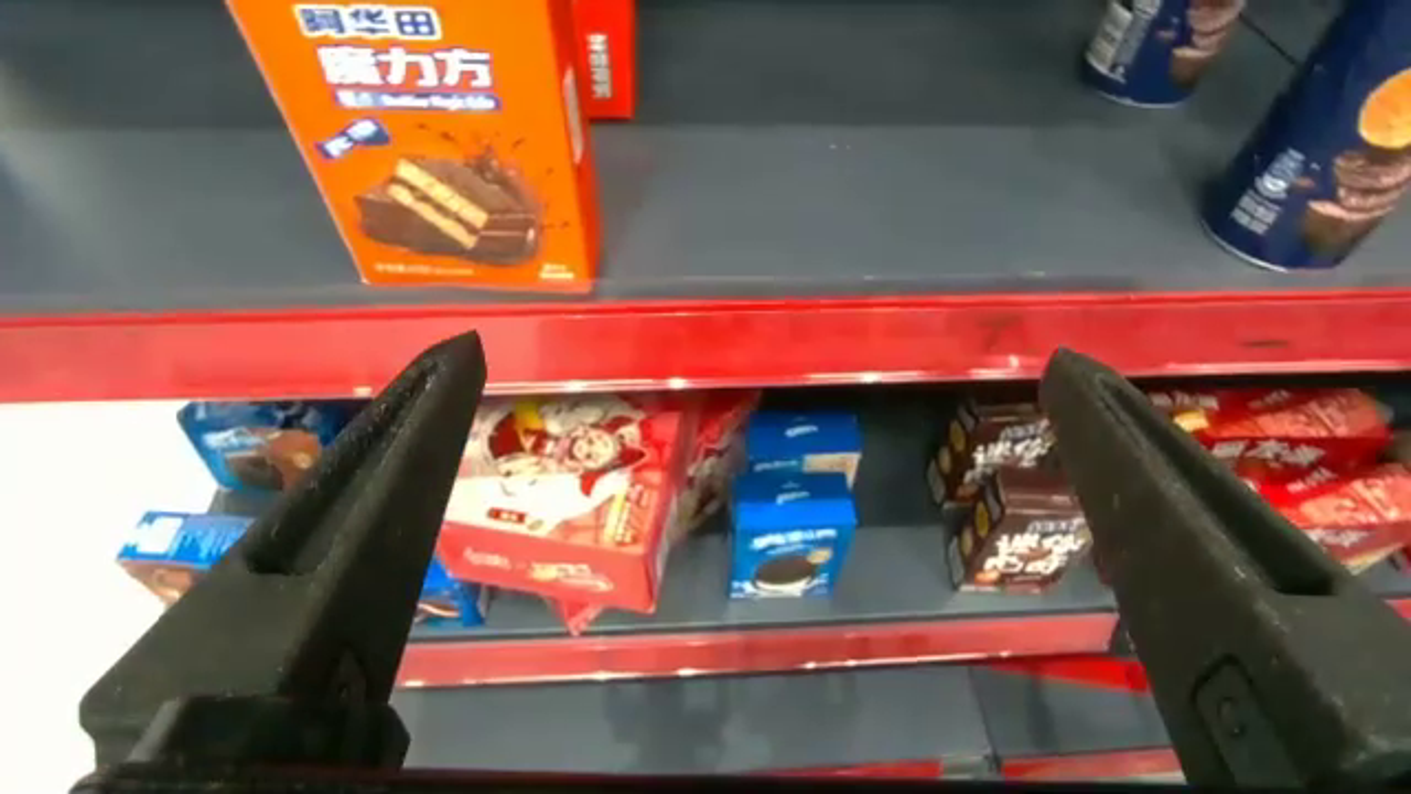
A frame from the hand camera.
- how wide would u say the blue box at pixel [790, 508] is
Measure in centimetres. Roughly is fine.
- 10 centimetres, roughly.
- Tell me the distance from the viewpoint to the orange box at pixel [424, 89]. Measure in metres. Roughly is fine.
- The orange box at pixel [424, 89] sits about 0.24 metres away.
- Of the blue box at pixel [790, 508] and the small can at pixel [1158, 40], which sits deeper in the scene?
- My answer is the blue box.
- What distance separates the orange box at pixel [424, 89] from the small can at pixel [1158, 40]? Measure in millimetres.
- Best guess: 384 millimetres.
